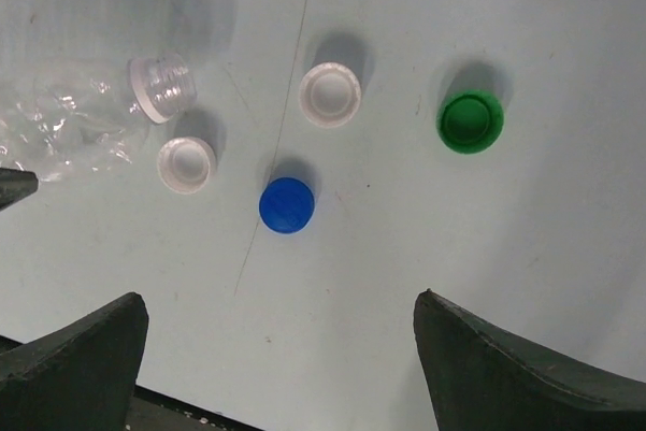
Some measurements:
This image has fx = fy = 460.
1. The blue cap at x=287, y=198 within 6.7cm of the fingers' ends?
No.
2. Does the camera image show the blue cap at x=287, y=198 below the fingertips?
No.
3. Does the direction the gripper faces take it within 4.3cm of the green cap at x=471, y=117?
No.
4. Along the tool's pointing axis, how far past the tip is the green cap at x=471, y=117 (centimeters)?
11.3cm.
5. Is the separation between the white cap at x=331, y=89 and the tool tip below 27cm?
Yes.
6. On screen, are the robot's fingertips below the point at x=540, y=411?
No.
